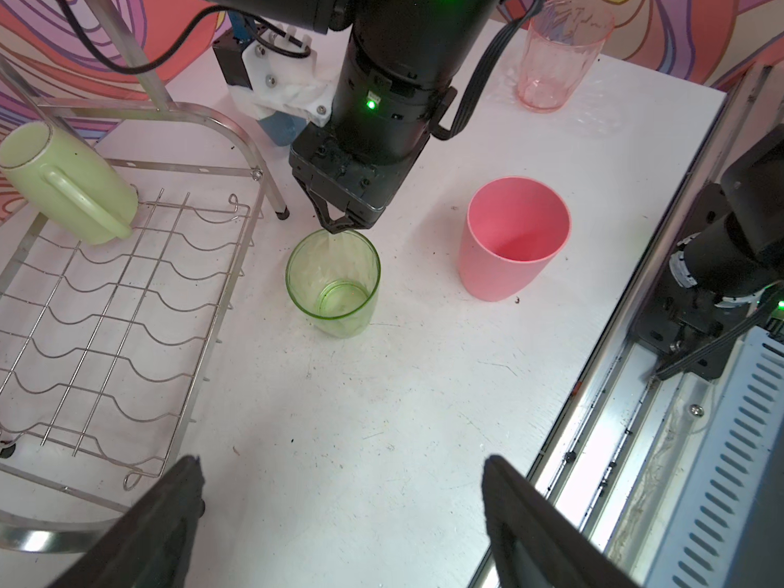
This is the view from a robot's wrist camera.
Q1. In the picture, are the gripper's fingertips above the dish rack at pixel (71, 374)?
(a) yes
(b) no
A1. b

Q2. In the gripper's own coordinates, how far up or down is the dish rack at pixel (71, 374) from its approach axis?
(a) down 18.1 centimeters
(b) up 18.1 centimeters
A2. a

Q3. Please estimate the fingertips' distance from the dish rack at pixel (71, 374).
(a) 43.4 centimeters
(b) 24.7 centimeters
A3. a

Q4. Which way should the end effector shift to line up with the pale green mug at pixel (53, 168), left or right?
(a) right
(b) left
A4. b

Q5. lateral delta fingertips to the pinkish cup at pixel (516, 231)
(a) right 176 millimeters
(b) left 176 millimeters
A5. a

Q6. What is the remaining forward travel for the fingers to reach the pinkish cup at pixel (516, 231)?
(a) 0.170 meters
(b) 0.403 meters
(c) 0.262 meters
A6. c

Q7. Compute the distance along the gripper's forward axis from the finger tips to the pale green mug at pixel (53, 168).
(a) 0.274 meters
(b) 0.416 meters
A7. a

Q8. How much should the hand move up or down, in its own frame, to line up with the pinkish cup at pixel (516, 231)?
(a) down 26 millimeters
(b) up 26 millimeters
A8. a

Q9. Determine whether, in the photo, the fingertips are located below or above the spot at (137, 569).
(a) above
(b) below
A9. a

